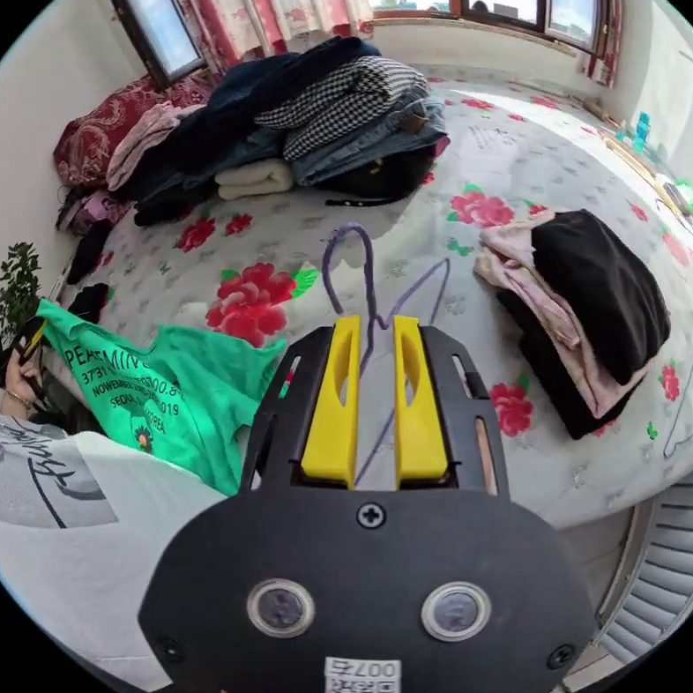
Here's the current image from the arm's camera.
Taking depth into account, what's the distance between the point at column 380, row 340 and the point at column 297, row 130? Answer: 43.7 cm.
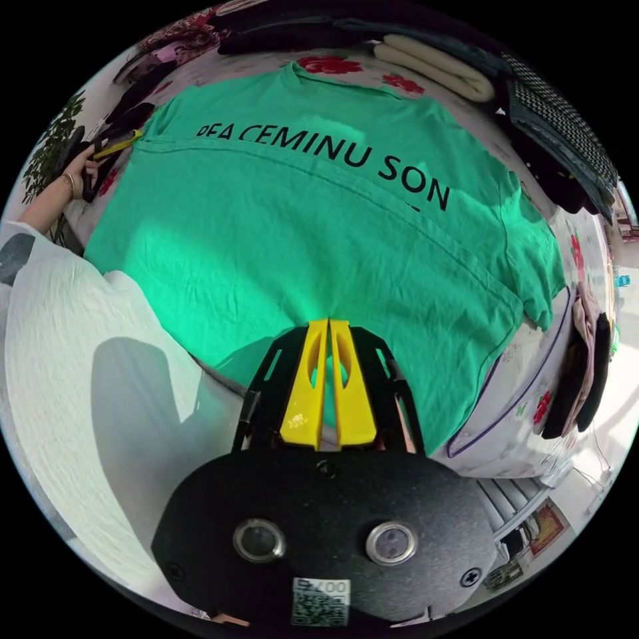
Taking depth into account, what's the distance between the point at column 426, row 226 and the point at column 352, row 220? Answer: 7.4 cm.
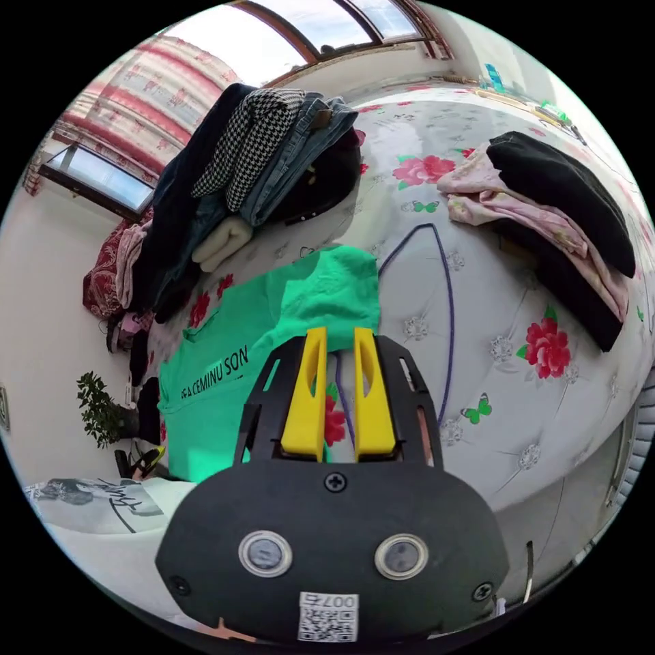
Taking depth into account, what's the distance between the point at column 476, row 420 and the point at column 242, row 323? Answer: 41.6 cm.
